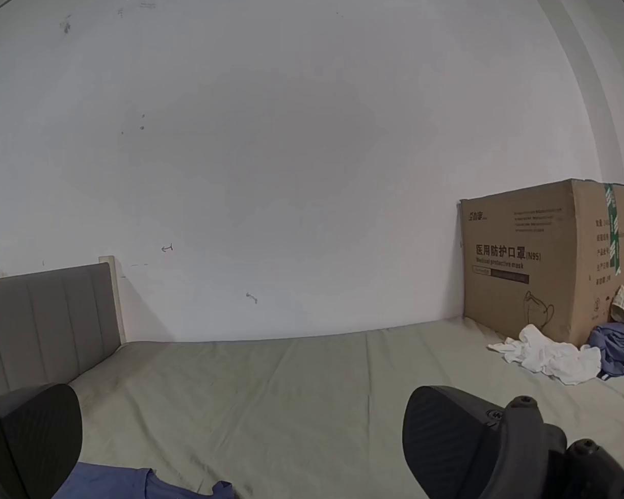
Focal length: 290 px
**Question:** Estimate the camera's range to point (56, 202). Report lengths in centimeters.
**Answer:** 99.4

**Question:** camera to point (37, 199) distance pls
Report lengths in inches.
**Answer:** 38.4

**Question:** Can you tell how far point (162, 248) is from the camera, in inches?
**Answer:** 42.5

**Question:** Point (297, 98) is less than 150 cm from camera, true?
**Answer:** yes

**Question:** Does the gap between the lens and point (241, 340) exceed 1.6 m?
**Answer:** no

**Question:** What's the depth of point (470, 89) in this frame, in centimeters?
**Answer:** 119.1

